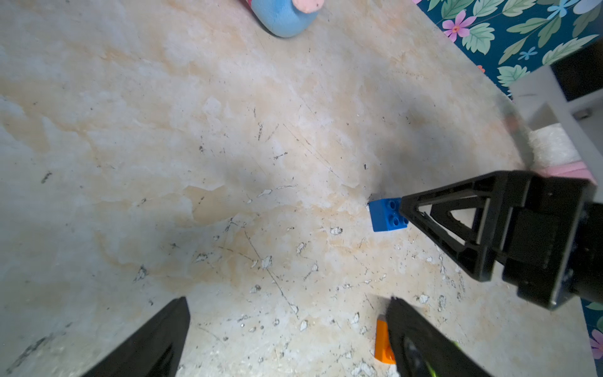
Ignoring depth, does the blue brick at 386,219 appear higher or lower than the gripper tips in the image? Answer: The blue brick at 386,219 is higher in the image.
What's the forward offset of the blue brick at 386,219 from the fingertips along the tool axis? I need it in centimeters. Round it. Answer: The blue brick at 386,219: 12 centimeters.
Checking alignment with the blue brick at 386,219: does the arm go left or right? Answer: Right!
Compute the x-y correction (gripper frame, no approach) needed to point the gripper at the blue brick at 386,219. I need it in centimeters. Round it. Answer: The gripper should go 10 centimeters right and 4 centimeters down.
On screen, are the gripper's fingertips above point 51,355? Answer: Yes.
